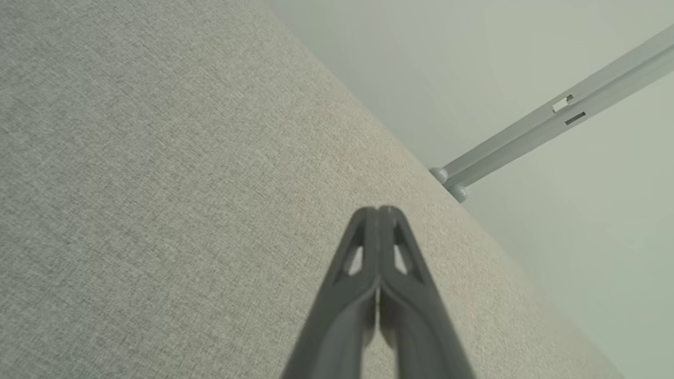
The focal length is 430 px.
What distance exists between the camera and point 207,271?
0.705 ft

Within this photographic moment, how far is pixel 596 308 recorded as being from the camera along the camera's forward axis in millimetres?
940

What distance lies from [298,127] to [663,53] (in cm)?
59.0

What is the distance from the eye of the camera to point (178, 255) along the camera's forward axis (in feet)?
0.687

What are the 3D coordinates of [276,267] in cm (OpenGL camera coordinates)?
(-3.4, -4.4, -24.5)

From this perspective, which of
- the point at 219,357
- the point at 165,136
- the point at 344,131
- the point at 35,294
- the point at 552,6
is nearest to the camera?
the point at 35,294

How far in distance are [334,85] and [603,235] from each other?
697 millimetres

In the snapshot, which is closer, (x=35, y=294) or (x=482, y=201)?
(x=35, y=294)

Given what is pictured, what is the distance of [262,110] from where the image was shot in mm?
306

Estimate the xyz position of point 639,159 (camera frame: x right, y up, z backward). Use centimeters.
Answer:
(52.4, 5.2, -70.2)

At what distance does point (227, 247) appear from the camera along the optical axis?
230mm

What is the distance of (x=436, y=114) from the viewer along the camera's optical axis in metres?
0.721

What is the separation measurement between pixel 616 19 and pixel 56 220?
69.4 centimetres

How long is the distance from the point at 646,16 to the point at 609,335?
76.8 cm

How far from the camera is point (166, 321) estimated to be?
0.626 ft

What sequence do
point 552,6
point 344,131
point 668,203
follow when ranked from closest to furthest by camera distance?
point 344,131 < point 552,6 < point 668,203

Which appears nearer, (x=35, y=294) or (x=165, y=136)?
(x=35, y=294)

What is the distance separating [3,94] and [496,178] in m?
0.737

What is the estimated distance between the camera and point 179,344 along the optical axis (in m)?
0.190

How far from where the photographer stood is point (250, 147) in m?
0.277

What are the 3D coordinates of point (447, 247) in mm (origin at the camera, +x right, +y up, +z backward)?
(103, -55, -393)

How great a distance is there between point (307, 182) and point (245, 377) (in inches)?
5.40

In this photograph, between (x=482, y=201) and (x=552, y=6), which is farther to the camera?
(x=482, y=201)
